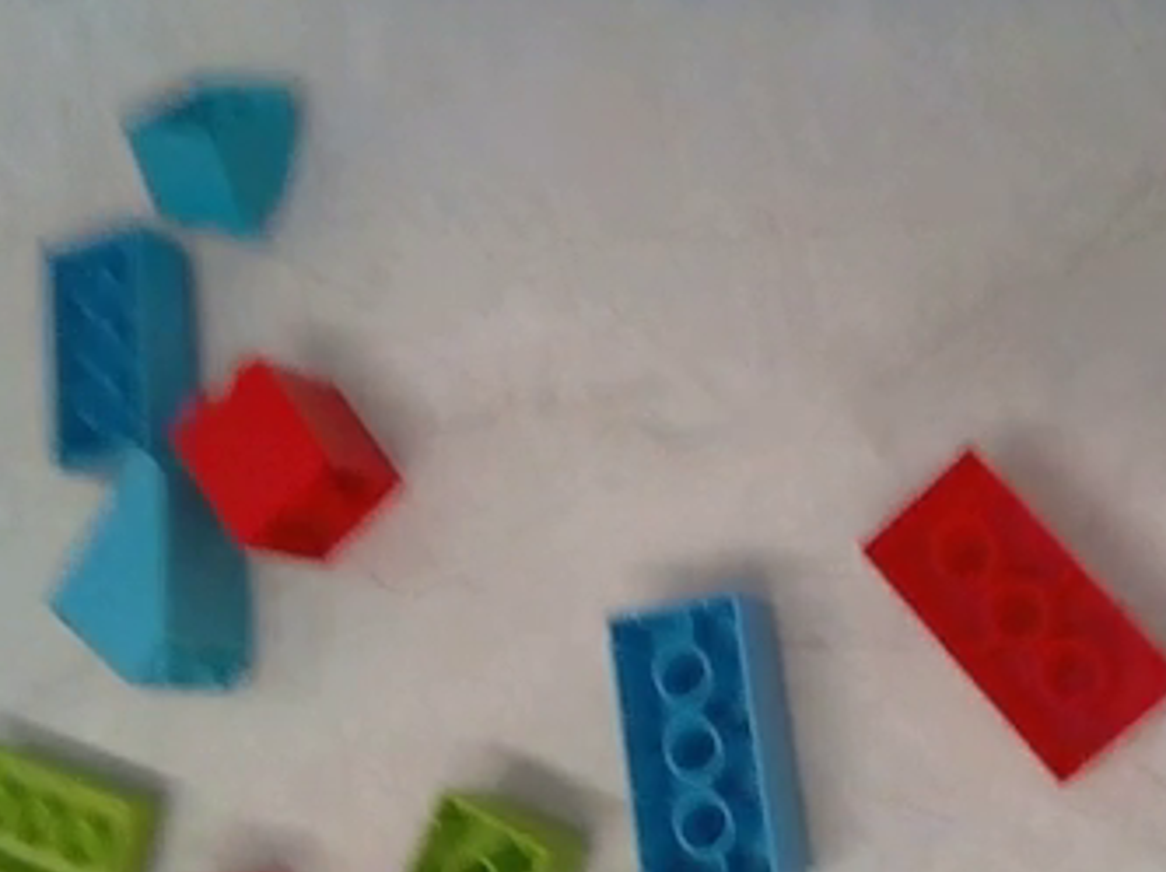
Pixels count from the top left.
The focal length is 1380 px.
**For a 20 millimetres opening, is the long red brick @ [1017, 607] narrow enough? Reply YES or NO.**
NO

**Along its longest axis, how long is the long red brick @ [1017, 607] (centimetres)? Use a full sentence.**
A ruler laid along the long red brick @ [1017, 607] would read about 6.3 centimetres.

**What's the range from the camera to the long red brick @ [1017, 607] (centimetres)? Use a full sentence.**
The camera is separated from the long red brick @ [1017, 607] by 27.5 centimetres.

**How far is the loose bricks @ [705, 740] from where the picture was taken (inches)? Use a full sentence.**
In this image, the depth of the loose bricks @ [705, 740] is roughly 11.7 inches.

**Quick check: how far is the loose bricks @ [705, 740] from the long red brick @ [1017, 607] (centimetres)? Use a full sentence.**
A straight line from the loose bricks @ [705, 740] to the long red brick @ [1017, 607] would be 7.4 centimetres long.

